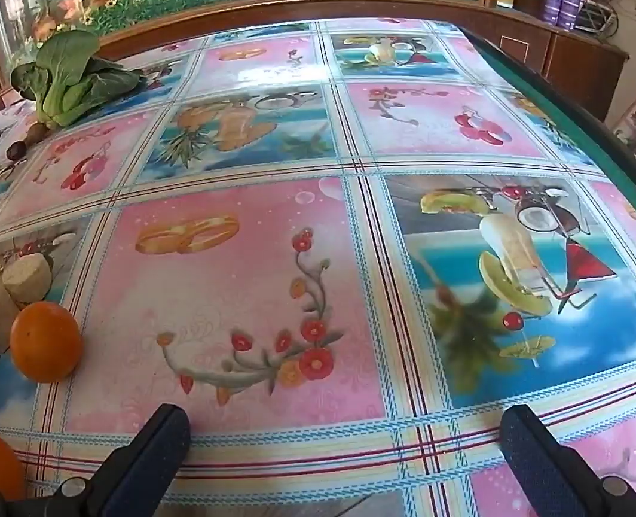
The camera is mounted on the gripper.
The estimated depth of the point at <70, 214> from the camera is 19 centimetres.
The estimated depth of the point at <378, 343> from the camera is 12 centimetres.
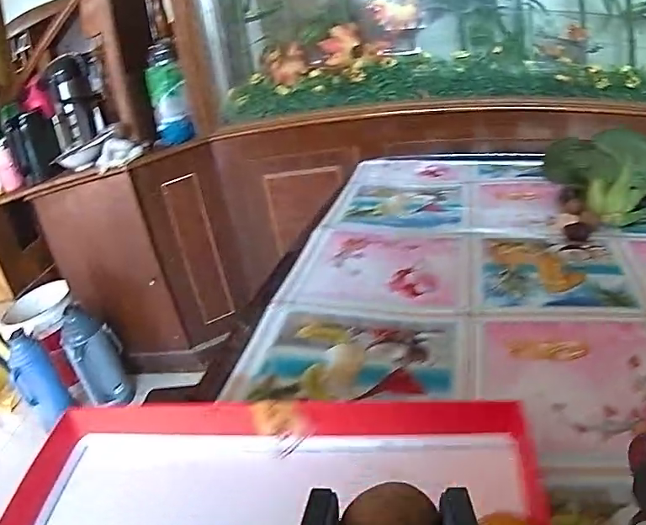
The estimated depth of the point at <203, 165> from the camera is 141 centimetres.
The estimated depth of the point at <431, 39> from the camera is 124 centimetres.
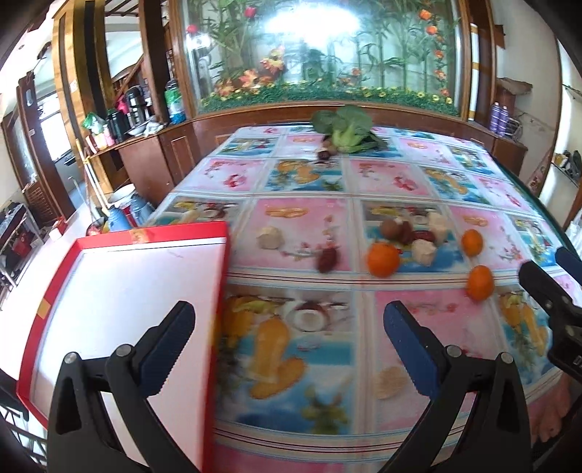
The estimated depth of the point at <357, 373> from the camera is 13 centimetres.
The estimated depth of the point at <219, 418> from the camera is 11 centimetres.
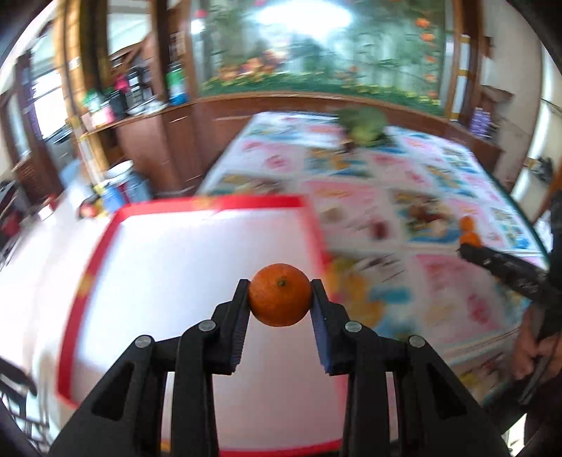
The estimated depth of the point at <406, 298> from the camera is 19 centimetres.
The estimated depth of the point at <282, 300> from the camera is 9 centimetres.
